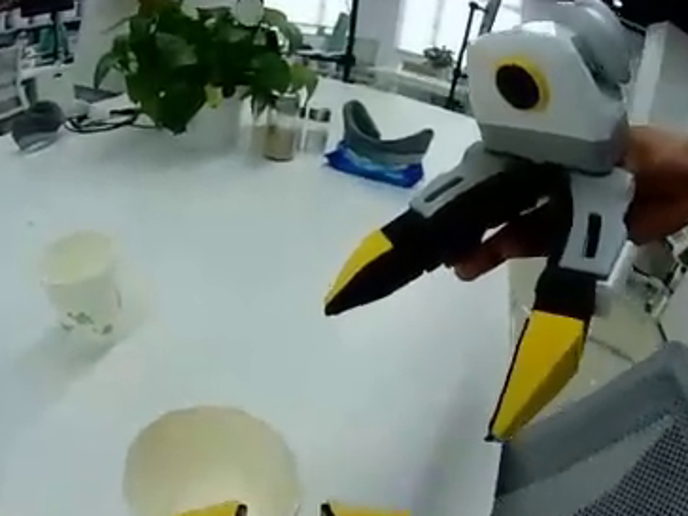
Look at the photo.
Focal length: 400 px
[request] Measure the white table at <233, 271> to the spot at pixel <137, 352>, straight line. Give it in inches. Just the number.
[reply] 5.8
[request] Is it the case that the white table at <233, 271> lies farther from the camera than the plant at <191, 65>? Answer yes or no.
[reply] no
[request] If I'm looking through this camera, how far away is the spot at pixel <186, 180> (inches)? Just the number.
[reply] 23.3
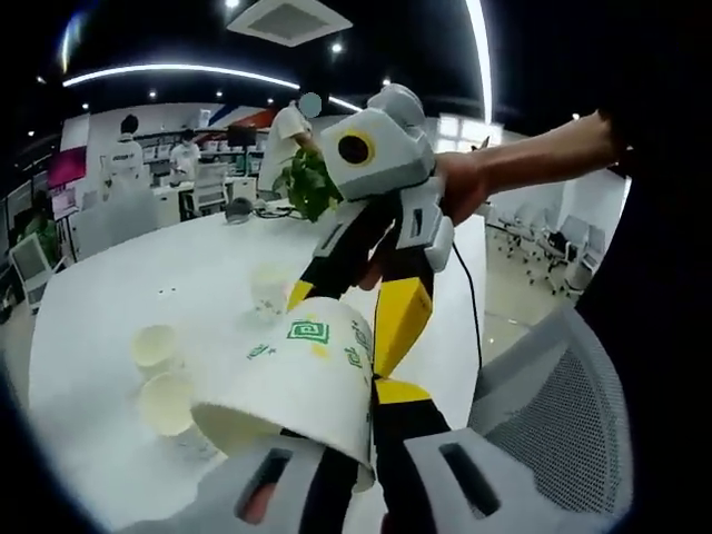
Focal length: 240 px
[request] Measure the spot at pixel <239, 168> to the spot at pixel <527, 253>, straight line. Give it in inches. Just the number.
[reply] 220.6
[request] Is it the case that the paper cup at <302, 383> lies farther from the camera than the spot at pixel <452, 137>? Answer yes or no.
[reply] no
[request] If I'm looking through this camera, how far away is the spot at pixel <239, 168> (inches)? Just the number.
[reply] 138.7
